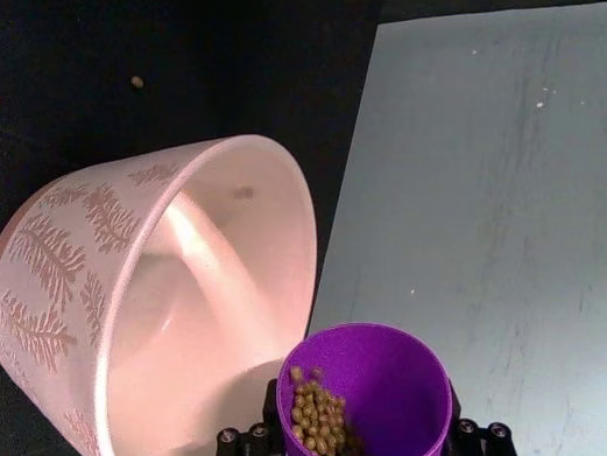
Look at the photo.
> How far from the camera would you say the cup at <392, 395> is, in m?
Roughly 0.158m.
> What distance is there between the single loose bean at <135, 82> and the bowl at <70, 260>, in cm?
Approximately 10.8cm.
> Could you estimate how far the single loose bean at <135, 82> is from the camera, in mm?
Somewhere near 209mm.
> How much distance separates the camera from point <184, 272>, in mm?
Roughly 238mm from the viewpoint.
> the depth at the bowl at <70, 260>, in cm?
About 13.2cm from the camera.
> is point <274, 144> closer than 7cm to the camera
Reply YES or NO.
NO
